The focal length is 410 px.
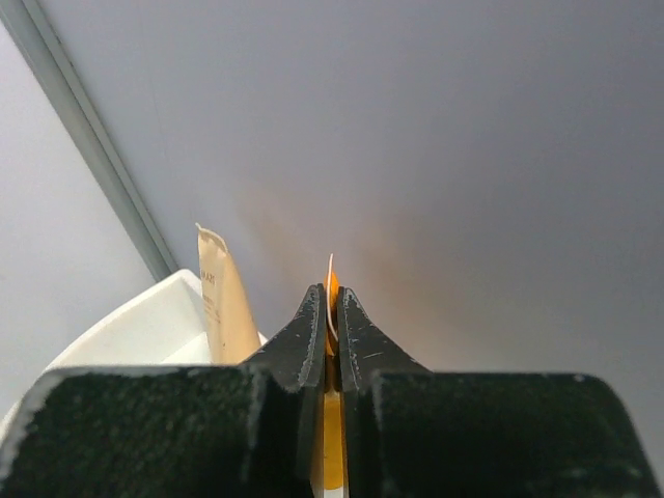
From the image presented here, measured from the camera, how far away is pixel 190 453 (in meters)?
0.03

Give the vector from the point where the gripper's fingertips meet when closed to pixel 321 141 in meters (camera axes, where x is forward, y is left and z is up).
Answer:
(0.004, 0.004, 0.057)

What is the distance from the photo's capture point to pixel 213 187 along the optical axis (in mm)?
273

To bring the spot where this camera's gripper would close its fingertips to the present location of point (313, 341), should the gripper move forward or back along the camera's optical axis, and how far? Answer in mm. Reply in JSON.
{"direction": "back", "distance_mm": 54}

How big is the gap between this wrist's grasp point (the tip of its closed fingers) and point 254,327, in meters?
0.08

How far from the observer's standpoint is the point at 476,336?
0.15m

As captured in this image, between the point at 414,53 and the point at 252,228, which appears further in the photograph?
the point at 252,228

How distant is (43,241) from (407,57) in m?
0.51

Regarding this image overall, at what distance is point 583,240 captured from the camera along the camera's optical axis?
0.10 meters

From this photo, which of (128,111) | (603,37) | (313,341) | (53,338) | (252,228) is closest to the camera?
(603,37)

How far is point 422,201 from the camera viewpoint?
130 millimetres

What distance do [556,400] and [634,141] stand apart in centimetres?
6.9

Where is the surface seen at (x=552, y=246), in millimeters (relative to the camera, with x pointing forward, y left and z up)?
(103, -56, 1)

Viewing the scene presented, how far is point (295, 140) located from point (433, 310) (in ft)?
0.29

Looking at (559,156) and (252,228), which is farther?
(252,228)

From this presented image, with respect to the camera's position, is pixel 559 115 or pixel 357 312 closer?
pixel 559 115

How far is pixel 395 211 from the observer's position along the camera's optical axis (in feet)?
0.47

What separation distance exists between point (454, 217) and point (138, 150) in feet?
1.13

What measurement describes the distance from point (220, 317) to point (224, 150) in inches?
3.63

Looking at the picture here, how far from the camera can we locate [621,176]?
8.2 cm

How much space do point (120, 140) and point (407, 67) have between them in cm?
38.8

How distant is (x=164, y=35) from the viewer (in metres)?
0.20

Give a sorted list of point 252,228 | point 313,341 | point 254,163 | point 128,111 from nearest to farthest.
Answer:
1. point 313,341
2. point 254,163
3. point 252,228
4. point 128,111

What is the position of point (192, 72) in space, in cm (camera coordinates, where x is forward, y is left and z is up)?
(20.3, 7.1, 8.9)

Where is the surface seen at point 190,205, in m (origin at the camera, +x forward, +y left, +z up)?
(0.343, 0.122, 0.037)

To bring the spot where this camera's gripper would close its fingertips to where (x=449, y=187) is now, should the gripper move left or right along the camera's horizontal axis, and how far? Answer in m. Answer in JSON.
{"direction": "right", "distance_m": 0.035}

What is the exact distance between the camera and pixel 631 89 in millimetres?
73
